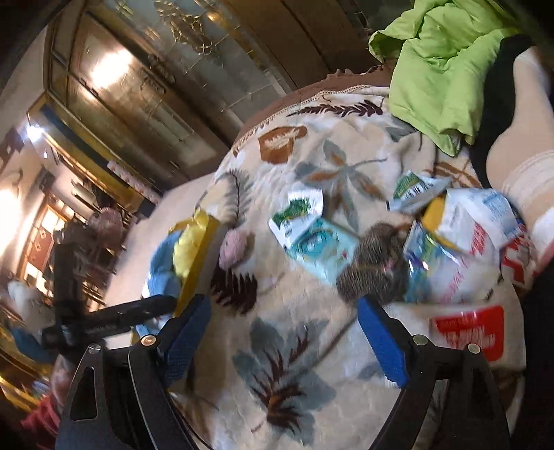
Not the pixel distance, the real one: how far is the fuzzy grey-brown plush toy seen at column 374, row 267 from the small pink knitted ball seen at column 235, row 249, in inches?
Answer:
Approx. 7.2 in
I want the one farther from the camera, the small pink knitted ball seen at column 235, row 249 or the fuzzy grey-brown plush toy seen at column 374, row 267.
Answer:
The small pink knitted ball
